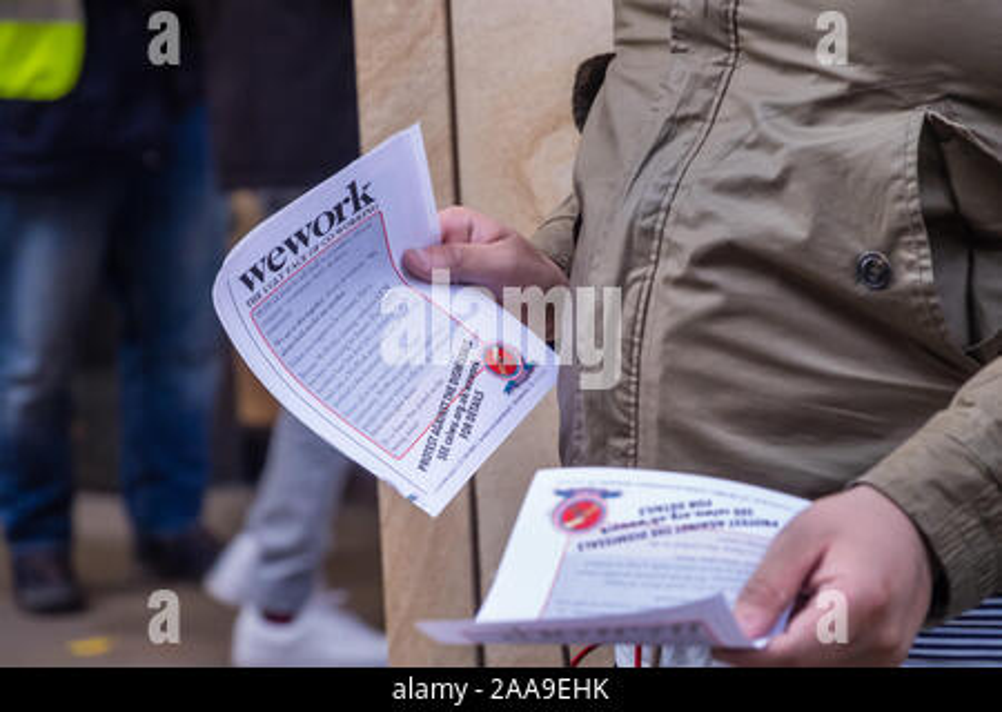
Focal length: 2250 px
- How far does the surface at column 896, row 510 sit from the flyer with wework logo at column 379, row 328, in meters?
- 0.367 m
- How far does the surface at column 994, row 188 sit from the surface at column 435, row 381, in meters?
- 0.373 m
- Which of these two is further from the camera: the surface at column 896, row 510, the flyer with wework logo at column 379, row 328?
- the flyer with wework logo at column 379, row 328
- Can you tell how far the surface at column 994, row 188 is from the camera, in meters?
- 1.361 m
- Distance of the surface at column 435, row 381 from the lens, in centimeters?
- 145.5 cm
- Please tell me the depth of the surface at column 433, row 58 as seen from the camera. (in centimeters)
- 185.4 cm
